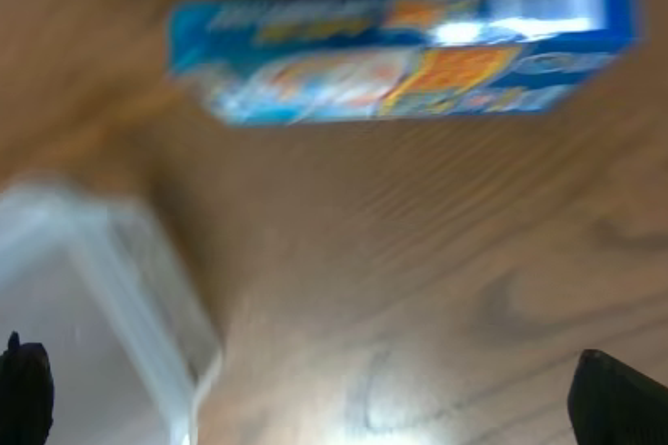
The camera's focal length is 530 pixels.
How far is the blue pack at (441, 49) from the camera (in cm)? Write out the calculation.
Physical size ≈ 16.9 cm
Endpoints: (172, 69), (636, 36)
Apparent size = √((636 − 172)² + (69 − 36)²) = 465 px
Depth = focal length × physical size / apparent size = 530 × 16.9 / 465 = 19.3 cm
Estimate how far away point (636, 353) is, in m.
0.28
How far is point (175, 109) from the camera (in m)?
0.30
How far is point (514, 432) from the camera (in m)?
0.29
